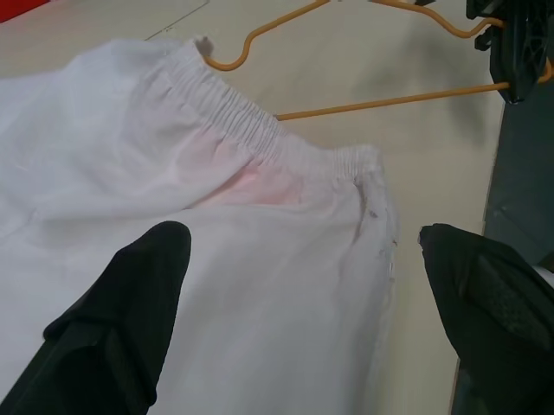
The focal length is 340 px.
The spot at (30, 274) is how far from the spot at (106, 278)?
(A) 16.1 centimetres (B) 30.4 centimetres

A

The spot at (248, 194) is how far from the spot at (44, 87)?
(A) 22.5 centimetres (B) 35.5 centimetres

A

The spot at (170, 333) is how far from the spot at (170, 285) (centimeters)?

1.1 centimetres

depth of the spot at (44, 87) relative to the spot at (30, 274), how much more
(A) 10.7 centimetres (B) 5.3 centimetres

A

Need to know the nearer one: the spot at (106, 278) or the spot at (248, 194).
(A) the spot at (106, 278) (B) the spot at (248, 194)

A

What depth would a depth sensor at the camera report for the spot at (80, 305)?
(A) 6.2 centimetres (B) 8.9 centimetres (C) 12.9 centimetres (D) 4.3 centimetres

A

